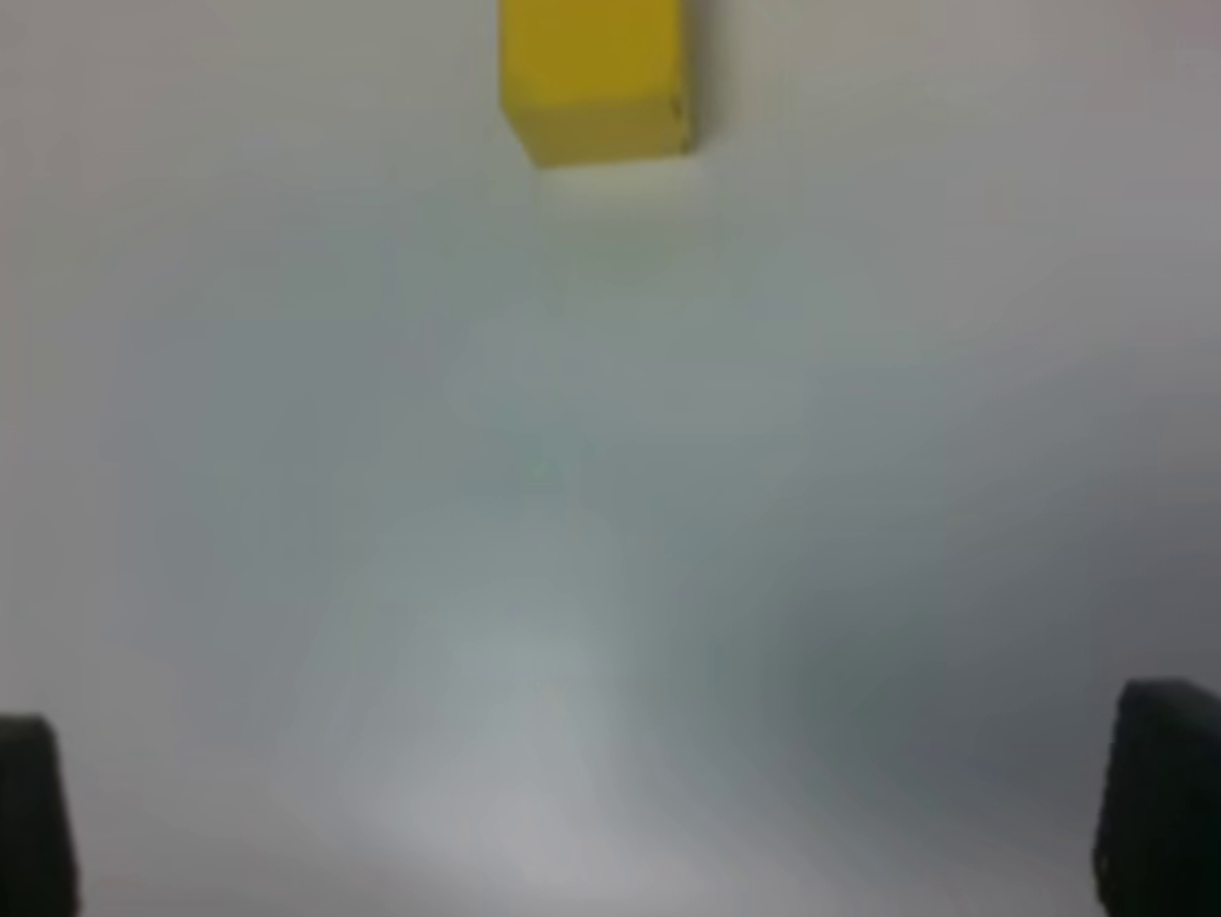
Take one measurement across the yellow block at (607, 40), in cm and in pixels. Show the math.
Real size ≈ 3.9 cm
Edges: (500, 48), (684, 36)
Size in the image = sqrt((684 - 500)^2 + (48 - 36)^2) = 184 px
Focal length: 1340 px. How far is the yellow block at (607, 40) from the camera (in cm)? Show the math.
Distance from the camera = focal length * real size / size in the image = 1340 * 3.9 / 184 = 28.4 cm
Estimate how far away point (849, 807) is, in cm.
28.7
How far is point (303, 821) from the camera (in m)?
0.305
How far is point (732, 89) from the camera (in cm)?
32.5
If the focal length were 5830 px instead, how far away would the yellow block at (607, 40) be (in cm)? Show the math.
Distance from the camera = focal length * real size / size in the image = 5830 * 3.9 / 184 = 123.6 cm
